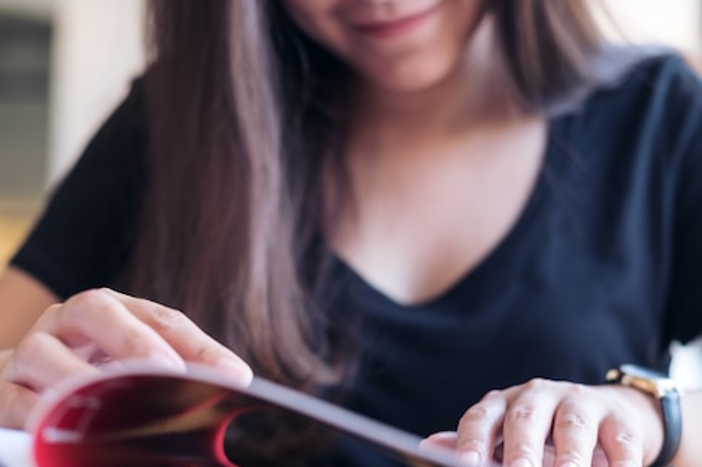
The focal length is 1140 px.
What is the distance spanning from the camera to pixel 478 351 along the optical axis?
0.92 m

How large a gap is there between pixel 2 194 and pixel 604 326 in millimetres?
3375

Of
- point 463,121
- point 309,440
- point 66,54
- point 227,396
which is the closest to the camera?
point 227,396

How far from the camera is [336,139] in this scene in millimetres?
1063

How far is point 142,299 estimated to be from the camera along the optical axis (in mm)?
562

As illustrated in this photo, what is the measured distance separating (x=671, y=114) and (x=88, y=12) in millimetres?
3113

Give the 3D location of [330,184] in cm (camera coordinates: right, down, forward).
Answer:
(-2, -4, 103)

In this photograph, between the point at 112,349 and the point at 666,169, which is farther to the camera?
the point at 666,169

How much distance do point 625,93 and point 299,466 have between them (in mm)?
450

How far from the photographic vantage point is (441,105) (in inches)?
42.9

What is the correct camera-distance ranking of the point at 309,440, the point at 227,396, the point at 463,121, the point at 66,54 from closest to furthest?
the point at 227,396 → the point at 309,440 → the point at 463,121 → the point at 66,54

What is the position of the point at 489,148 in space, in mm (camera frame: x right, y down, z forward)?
(126, -78, 1050)

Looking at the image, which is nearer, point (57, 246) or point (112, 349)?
point (112, 349)

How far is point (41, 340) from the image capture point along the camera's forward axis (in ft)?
1.82

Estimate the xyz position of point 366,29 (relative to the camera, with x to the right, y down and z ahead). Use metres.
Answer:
(0.01, -0.17, 0.95)

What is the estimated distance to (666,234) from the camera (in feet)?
3.23

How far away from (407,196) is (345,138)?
9 cm

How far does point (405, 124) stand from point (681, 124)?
9.9 inches

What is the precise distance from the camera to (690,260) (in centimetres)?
96

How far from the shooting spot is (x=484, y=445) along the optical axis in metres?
0.52

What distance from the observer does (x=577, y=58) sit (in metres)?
1.01
